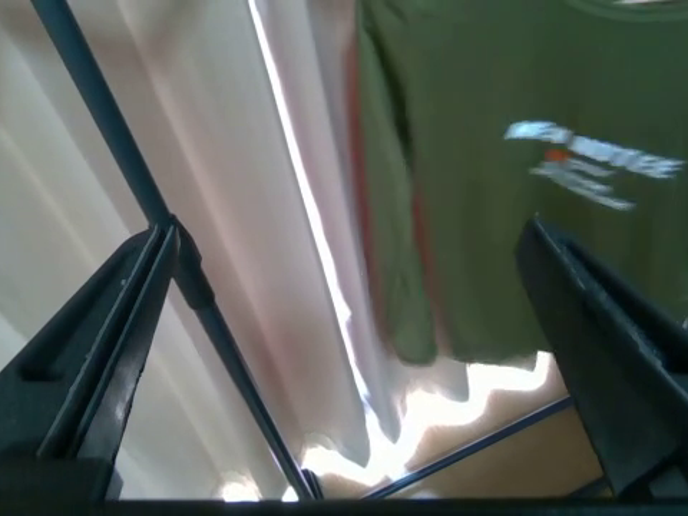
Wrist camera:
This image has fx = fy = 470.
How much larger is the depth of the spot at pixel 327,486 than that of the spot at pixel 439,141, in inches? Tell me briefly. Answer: About 18.8 inches further away.
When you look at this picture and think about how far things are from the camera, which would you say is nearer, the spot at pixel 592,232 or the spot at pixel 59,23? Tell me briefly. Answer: The spot at pixel 59,23.
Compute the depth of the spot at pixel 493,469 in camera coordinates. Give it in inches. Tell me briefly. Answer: Maybe 39.6 inches.
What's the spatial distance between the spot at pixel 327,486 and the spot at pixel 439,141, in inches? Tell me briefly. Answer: Looks like 31.9 inches.
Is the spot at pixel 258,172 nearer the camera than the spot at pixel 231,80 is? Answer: No.
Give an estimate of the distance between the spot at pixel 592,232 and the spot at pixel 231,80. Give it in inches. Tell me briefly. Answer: Around 16.5 inches.
